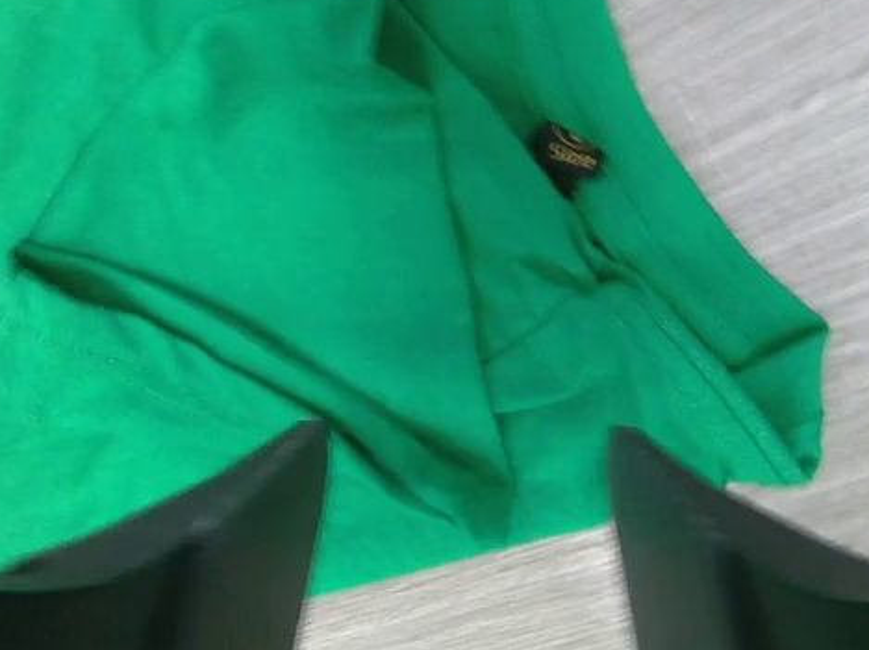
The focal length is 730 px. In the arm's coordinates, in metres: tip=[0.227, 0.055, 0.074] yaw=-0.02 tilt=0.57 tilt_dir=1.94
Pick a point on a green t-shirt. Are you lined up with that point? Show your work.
Green t-shirt: pixel (217, 191)
Going straight down, the gripper lands at: (517, 349)
Gap right in the image ≈ -0.088 m
Gap up in the image ≈ 0.040 m
Image right, in the arm's axes = (cos(yaw), sin(yaw)) = (cos(-0.02), sin(-0.02)) = (1.000, -0.020)
Image up, in the arm's axes = (-sin(yaw), cos(yaw)) = (0.020, 1.000)
Move = gap right · image right + gap up · image up = -0.088 · (1.000, -0.020) + 0.040 · (0.020, 1.000) = (-0.087, 0.042) m
New position = tip + move = (0.227, 0.055) + (-0.087, 0.042) = (0.140, 0.097) m
Length of the move = √((-0.087)² + 0.042²) = 0.097 m
Lined up (within 0.02 m)? 0.097 ≥ 0.02, so no
